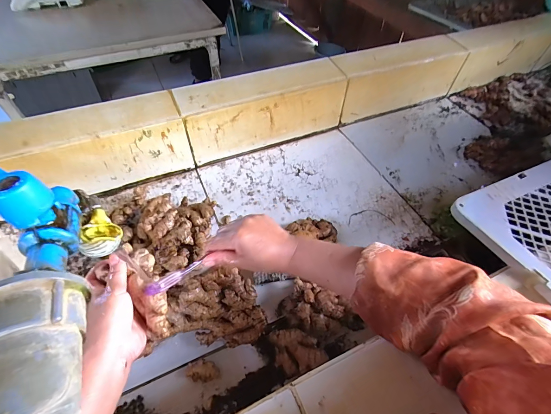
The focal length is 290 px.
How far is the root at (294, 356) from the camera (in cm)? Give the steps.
Opposite edges: (280, 329), (301, 374)
Real span: about 7.6 cm
Span in pixels = sqrt((301 - 280)^2 + (374 - 329)^2) = 50 px
Depth = focal length * real span / span in pixels = 290 * 7.6 / 50 = 44.1 cm
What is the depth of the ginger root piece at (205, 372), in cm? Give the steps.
Opposite edges: (185, 370), (220, 370)
Real span: about 5.1 cm
Span in pixels = 220 - 185 = 35 px
Depth = focal length * real span / span in pixels = 290 * 5.1 / 35 = 42.3 cm
